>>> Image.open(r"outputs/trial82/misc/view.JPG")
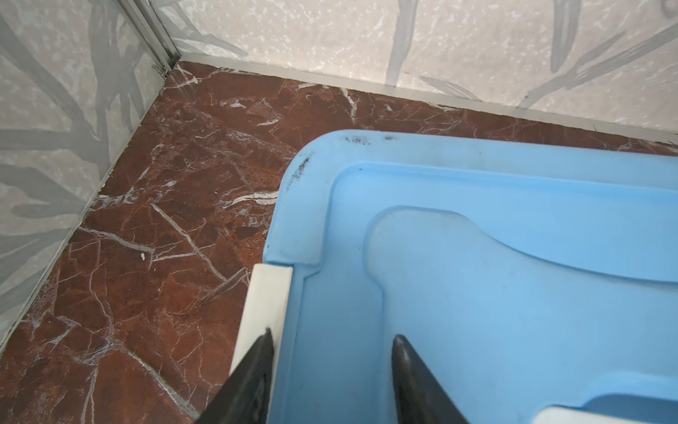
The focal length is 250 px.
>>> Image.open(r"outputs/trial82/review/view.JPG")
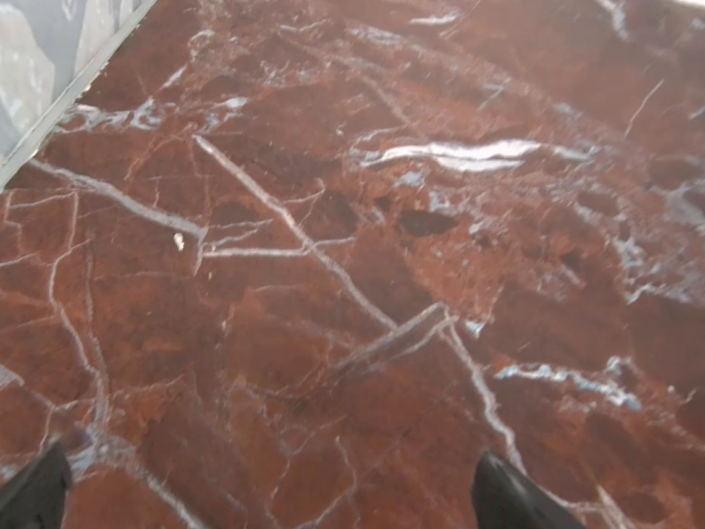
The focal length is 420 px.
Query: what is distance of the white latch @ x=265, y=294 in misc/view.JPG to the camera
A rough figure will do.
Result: It's roughly 10 centimetres from the lens.
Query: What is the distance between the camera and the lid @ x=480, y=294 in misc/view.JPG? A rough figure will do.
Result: Its depth is about 11 centimetres.
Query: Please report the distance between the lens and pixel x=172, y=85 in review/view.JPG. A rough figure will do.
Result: Somewhere near 23 centimetres.
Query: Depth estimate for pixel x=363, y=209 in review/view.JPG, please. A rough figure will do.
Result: Somewhere near 21 centimetres.
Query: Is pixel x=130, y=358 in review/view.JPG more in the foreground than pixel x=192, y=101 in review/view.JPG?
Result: yes
